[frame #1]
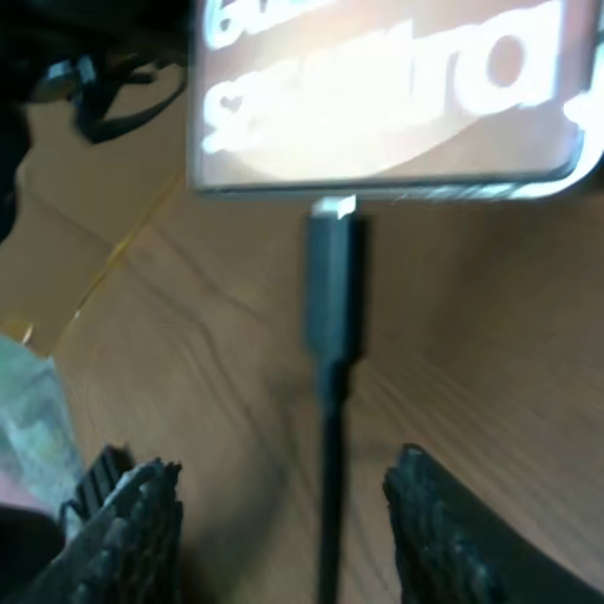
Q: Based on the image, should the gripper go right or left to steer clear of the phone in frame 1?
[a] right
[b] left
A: b
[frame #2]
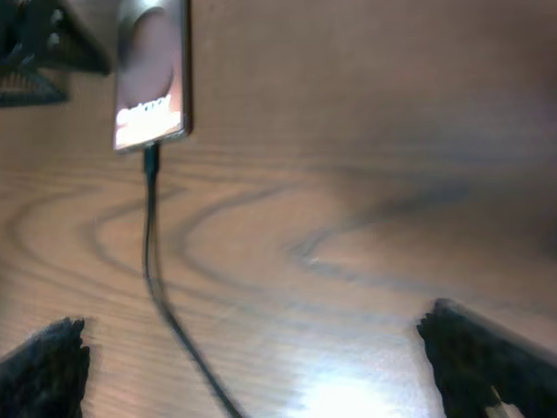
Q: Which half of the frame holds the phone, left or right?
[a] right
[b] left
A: b
